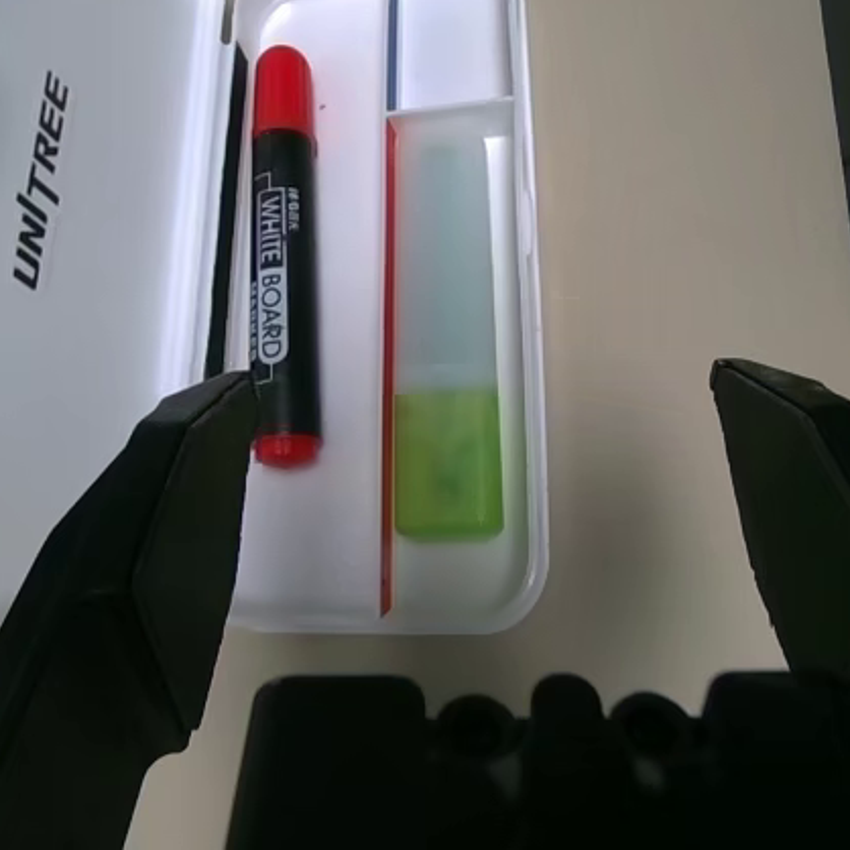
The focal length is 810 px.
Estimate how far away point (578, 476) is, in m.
0.194
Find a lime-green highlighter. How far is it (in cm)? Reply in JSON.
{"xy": [446, 360], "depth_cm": 20.0}
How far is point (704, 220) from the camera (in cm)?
20.8
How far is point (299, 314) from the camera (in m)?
0.207
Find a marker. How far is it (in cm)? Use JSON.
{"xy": [283, 312], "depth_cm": 20.6}
